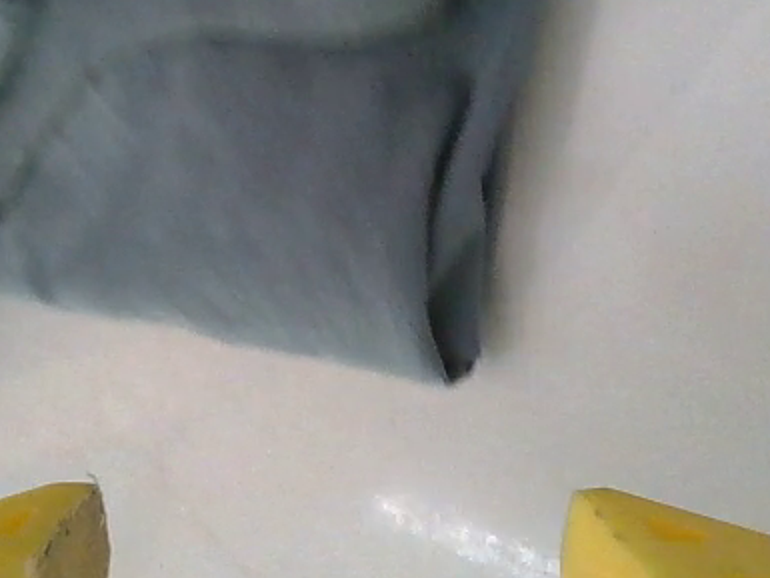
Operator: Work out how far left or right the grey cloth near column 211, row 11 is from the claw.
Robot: My estimate is 28 millimetres to the left.
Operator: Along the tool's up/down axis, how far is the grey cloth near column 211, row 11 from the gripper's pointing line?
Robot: 39 millimetres up relative to the gripper axis.
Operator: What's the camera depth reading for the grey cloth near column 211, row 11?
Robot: Somewhere near 176 millimetres.
